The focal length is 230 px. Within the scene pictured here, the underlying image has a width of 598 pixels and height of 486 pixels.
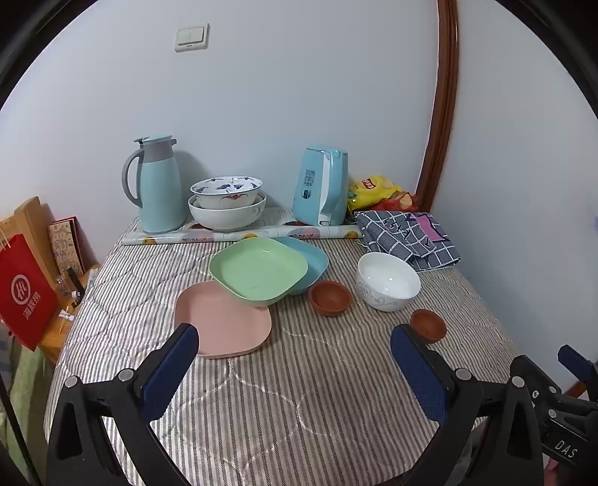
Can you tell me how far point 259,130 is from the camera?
552 millimetres

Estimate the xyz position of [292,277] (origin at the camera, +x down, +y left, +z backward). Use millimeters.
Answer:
(28, 5, -368)

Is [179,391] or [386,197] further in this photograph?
[386,197]

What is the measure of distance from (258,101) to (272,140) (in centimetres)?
12.2

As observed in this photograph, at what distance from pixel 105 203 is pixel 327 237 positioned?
703 millimetres

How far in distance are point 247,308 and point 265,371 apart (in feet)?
0.35

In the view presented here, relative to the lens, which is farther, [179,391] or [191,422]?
[179,391]

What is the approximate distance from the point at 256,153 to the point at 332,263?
1.224 ft

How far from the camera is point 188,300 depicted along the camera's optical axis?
1.115ft

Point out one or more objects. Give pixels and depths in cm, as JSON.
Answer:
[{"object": "pink plate", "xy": [224, 322], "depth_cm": 32.9}, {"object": "green plate", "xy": [258, 267], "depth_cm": 39.0}]

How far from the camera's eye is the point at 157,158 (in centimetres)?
42.2

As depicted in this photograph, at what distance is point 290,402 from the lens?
245mm

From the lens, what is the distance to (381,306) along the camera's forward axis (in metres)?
0.35

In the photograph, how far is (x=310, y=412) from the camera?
0.24 meters

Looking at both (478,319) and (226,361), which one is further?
(478,319)

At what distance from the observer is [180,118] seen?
0.48m

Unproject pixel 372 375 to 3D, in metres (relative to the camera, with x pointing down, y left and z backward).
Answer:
(0.162, -0.109, -0.280)

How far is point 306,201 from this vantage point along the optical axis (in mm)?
560
